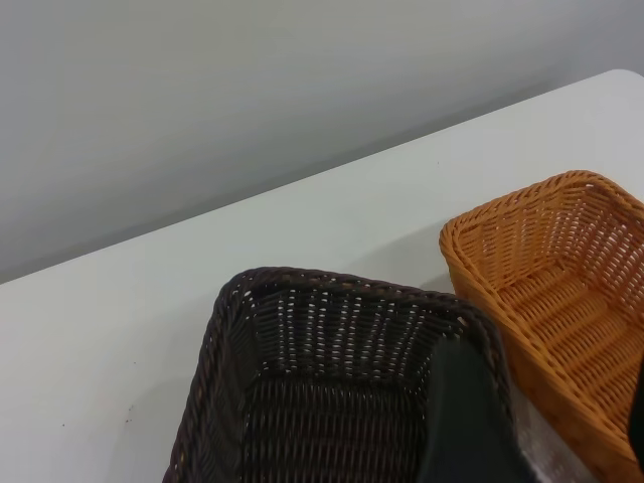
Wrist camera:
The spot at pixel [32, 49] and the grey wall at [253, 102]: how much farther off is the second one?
15.4 centimeters behind.
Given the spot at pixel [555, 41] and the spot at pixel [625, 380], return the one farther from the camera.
The spot at pixel [555, 41] is more distant.
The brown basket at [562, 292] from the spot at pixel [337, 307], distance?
Around 25.8 centimeters, point to point.
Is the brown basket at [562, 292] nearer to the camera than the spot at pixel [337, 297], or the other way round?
It's the spot at pixel [337, 297].
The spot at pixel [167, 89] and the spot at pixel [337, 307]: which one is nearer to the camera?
The spot at pixel [337, 307] is closer.
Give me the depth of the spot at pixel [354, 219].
It's roughly 69.0 centimeters from the lens.
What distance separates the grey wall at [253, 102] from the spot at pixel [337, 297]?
Roughly 30.4 centimeters.
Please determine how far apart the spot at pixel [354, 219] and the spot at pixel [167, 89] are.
Best guess: 24.0 centimeters.
